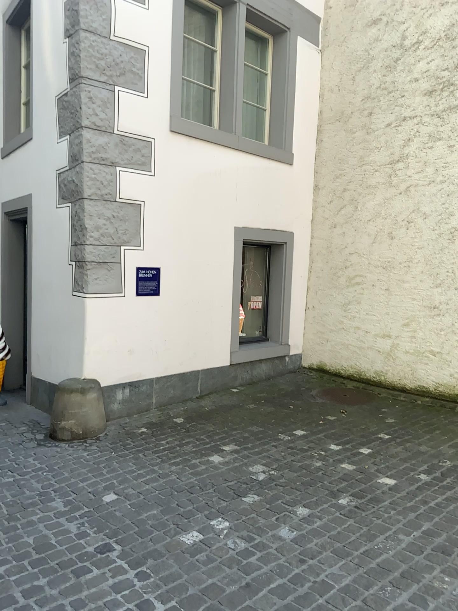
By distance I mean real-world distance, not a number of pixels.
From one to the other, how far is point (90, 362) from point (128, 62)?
273cm

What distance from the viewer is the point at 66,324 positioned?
4.88 meters

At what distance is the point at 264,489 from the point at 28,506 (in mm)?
1453

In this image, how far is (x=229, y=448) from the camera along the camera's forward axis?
155 inches

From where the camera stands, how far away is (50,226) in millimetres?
4910

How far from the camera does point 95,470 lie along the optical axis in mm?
3617

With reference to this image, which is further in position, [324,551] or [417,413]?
[417,413]

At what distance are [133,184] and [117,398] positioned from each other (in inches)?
81.5

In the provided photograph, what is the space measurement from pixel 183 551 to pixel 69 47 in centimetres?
394

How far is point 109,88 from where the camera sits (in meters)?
4.49

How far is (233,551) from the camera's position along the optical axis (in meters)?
2.54

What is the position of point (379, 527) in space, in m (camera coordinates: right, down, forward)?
(0.80, 1.20, 2.74)

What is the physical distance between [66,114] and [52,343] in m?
2.12

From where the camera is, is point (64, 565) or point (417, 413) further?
point (417, 413)

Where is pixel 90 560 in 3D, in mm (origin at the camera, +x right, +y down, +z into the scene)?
(-683, 1259, 2500)

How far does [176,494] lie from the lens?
3.19 m

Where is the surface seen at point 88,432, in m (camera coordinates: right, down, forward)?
(-1.19, 1.08, 4.29)

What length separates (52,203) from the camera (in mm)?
4848

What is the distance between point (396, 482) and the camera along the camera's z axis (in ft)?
10.9

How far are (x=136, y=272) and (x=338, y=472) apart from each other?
2.56m
